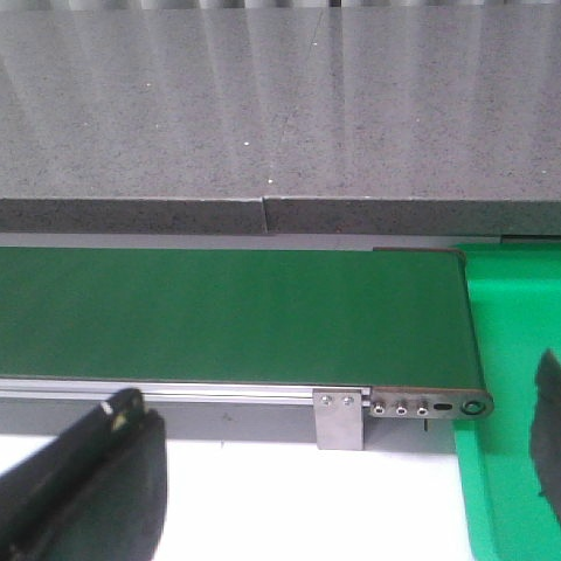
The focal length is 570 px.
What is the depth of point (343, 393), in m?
0.387
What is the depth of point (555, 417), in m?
0.103
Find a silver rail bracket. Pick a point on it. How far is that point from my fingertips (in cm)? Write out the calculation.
Where the fingertips would meet: pixel (346, 424), depth ≈ 11.7 cm
Silver rail bracket: pixel (339, 417), depth ≈ 40.2 cm
Forward = object depth - fingertip depth = 40.2 - 11.7 = 28.5 cm
Right of the fingertips ≈ 0.3 cm
Down from the fingertips ≈ 7.3 cm
Distance = sqrt(forward^2 + right^2 + down^2) = sqrt(28.5^2 + 0.3^2 + 7.3^2) = 29.4 cm
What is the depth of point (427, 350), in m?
0.410
